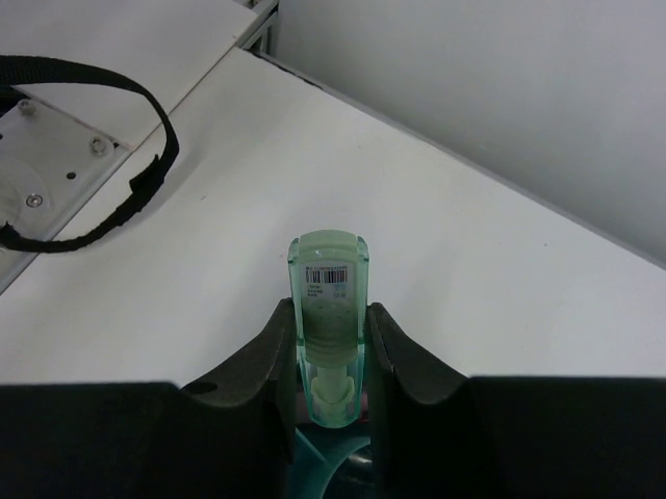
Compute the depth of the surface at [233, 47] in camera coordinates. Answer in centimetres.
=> 39.3
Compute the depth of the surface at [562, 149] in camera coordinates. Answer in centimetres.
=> 45.4
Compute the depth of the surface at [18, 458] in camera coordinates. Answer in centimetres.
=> 3.0
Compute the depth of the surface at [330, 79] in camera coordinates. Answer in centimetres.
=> 50.5
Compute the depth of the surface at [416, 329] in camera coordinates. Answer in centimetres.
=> 31.7
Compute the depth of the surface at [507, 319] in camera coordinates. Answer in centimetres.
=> 33.7
